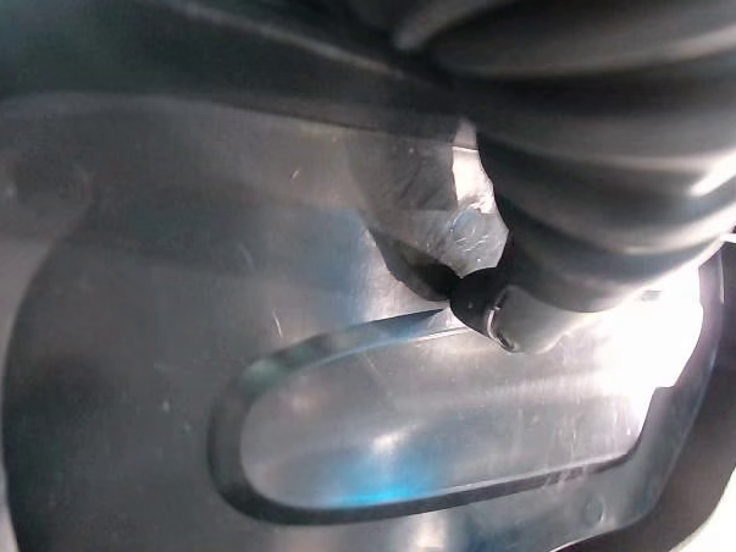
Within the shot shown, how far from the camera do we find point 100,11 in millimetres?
51

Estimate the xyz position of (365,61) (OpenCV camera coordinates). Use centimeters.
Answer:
(0.0, -3.6, 6.3)

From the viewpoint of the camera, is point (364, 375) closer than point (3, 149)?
No

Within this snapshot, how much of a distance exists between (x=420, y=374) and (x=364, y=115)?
0.199 feet

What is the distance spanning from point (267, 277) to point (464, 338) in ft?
0.175

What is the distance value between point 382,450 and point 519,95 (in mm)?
82

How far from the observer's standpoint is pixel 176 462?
7.4cm

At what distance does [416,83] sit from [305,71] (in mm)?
20

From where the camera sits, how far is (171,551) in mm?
82

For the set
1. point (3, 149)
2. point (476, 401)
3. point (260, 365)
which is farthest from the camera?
point (476, 401)

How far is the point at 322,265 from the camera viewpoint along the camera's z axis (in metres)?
0.079

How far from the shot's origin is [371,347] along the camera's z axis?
8.6 centimetres

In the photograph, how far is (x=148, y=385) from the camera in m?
0.070

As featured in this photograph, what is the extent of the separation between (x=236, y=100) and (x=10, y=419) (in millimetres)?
65

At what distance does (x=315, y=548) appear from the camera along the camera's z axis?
93mm

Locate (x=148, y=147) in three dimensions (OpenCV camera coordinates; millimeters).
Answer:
(-36, -21, 63)

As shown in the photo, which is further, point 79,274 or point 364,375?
point 364,375

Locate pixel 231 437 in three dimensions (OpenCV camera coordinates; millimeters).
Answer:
(-28, 34, 77)

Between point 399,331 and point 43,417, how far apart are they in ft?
0.226

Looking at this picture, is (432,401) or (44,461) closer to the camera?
(44,461)

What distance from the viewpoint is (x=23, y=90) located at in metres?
0.054

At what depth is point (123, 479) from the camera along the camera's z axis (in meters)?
0.071

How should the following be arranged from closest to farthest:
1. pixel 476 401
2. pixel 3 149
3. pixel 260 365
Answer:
pixel 3 149
pixel 260 365
pixel 476 401
